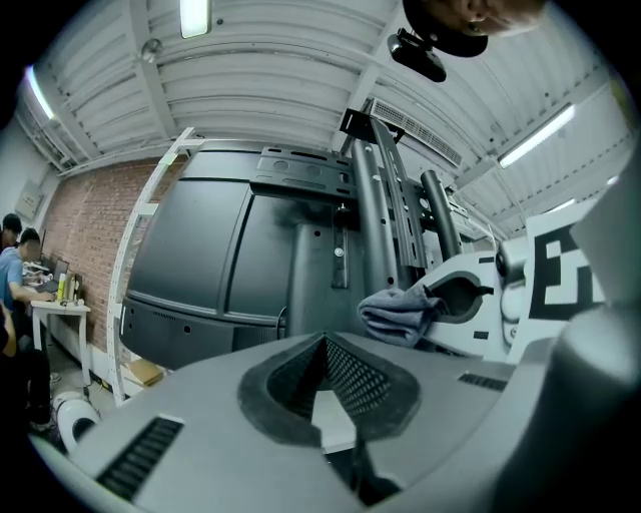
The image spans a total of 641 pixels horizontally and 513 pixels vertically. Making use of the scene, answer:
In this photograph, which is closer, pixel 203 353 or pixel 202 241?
pixel 203 353

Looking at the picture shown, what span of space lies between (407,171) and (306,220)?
1.753 m

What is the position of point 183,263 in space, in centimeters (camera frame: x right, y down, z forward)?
(-28.1, 1.1, 24.8)

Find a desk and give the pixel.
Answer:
(66, 308)

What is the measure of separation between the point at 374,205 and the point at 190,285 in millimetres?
365

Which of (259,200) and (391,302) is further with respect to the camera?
(259,200)

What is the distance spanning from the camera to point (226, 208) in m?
0.308

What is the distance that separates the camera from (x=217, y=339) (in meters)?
0.196

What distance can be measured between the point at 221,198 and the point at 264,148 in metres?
0.156

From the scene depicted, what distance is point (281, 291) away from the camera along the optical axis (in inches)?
10.79

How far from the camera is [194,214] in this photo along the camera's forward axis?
0.286 m

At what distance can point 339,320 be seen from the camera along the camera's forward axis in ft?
0.812

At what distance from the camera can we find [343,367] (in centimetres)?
8.3

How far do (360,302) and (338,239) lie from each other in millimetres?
128

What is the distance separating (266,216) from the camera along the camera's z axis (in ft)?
1.055

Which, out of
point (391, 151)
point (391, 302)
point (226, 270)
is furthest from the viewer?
point (391, 151)

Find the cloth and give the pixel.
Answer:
[400, 313]

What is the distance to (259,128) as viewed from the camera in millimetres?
1349

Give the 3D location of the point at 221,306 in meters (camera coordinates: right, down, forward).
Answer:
(-0.180, 0.088, 0.240)
